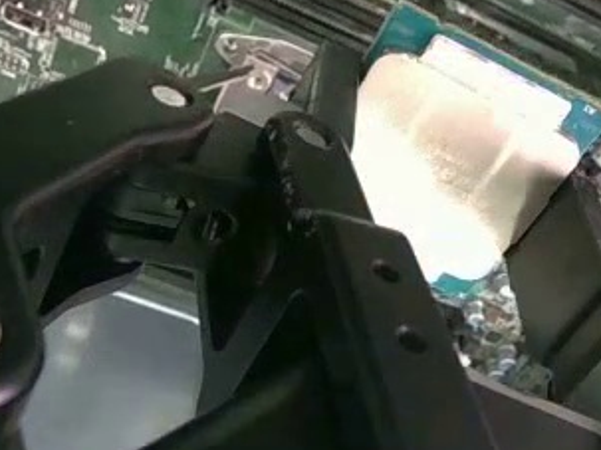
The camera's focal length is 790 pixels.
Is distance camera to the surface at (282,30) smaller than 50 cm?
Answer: yes
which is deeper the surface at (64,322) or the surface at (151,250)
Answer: the surface at (64,322)
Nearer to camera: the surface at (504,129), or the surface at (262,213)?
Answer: the surface at (262,213)
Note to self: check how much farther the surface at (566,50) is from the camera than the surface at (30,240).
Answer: 16.9 cm
